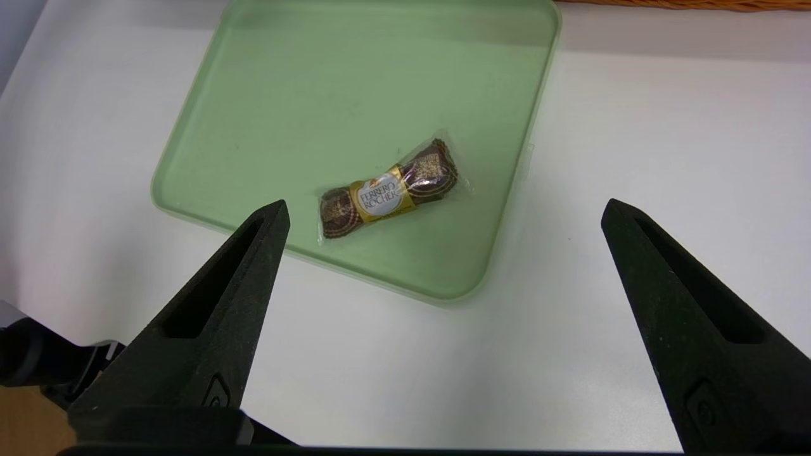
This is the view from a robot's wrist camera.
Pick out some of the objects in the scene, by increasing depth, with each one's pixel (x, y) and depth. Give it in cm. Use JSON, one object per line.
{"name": "ferrero rocher chocolate pack", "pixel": [431, 171], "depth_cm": 31.1}
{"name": "green plastic tray", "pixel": [293, 101], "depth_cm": 41.9}

